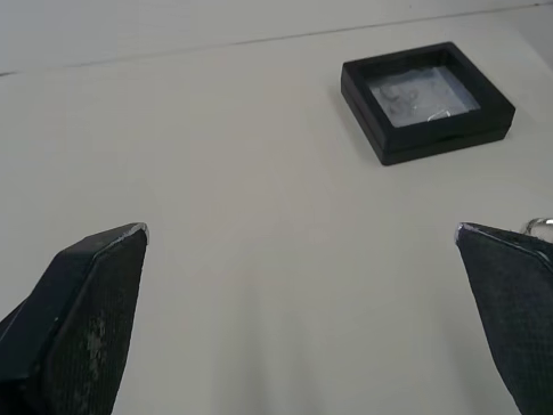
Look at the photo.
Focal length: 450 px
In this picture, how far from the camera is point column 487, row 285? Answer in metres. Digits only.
0.09
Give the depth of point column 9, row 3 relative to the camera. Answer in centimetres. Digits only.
39
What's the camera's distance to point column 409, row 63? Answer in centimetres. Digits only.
26
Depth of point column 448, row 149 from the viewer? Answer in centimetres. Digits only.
23
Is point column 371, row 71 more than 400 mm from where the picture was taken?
Nope
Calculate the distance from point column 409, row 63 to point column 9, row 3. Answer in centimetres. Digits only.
36
